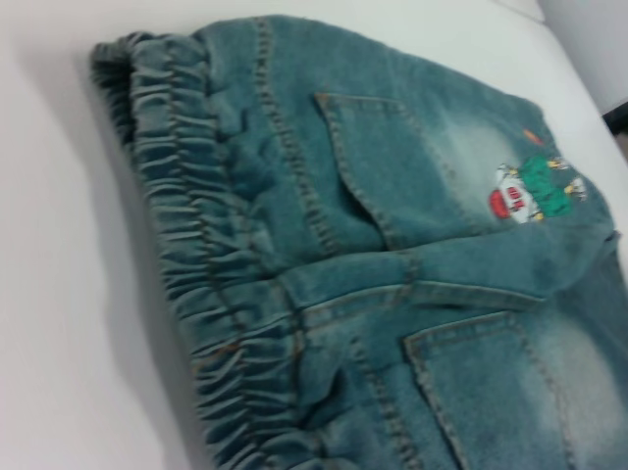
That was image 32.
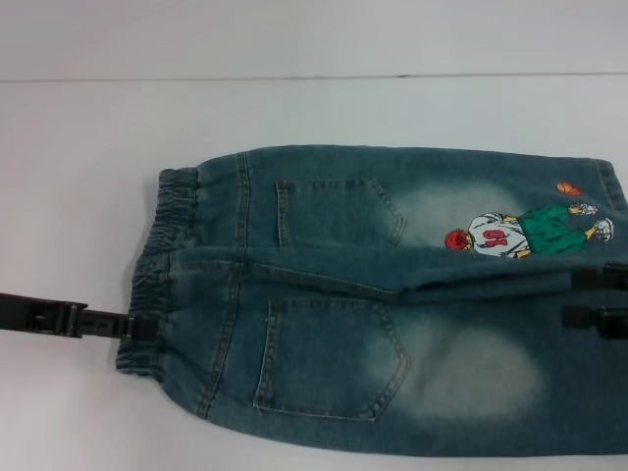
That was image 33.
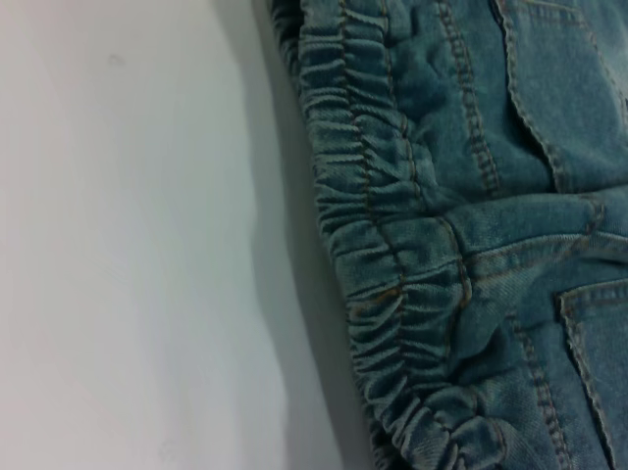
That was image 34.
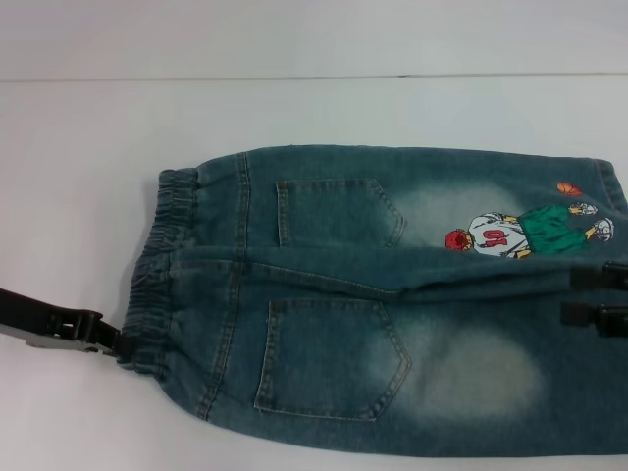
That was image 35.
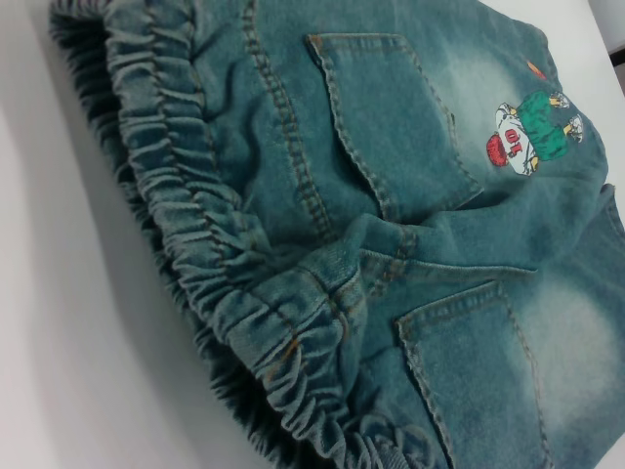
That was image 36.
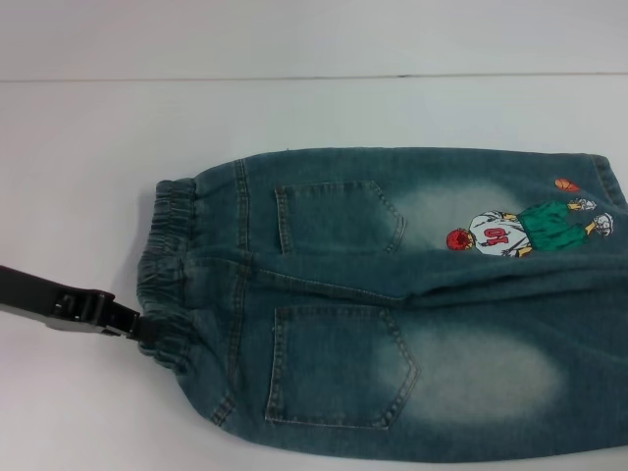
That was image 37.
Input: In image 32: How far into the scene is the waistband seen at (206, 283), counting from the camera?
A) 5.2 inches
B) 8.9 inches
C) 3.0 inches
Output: B) 8.9 inches
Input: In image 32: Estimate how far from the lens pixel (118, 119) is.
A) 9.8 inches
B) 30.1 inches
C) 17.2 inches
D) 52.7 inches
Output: A) 9.8 inches
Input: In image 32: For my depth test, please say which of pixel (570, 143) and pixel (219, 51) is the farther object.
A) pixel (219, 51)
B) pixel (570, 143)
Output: B) pixel (570, 143)
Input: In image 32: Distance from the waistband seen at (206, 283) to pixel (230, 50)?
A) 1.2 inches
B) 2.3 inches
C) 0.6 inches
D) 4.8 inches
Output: D) 4.8 inches
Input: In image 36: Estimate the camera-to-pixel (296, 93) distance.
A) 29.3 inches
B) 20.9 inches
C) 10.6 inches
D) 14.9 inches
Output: C) 10.6 inches
